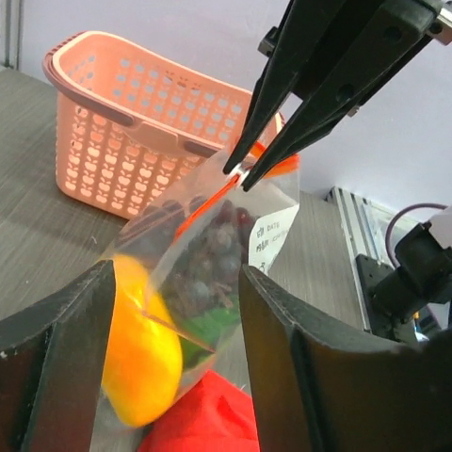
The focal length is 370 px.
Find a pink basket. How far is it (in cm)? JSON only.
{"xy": [141, 118], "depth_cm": 38.5}
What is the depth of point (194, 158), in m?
0.392
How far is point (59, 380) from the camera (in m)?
0.083
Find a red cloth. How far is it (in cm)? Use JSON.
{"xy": [211, 418], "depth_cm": 28.9}
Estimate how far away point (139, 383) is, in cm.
25.0
